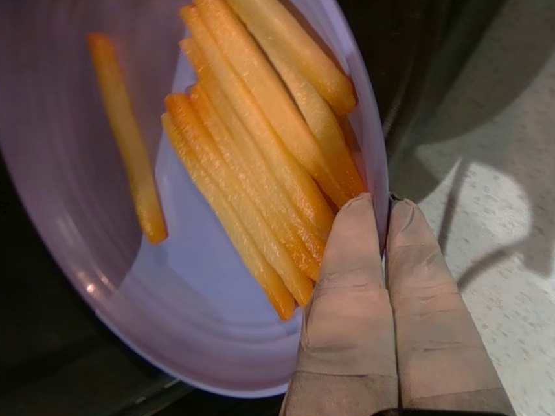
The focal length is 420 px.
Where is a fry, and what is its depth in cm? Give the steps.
Pixel: (102, 51)
Endpoints: (96, 33), (159, 242)
Span in pixels = sqrt((159 - 96)**2 + (242 - 33)**2) = 218 px
Real span ~ 9.6 cm
Depth = focal length * real span / span in pixels = 420 * 9.6 / 218 = 18.5 cm
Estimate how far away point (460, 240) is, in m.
0.240
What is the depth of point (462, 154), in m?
0.223
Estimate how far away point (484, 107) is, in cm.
20.7
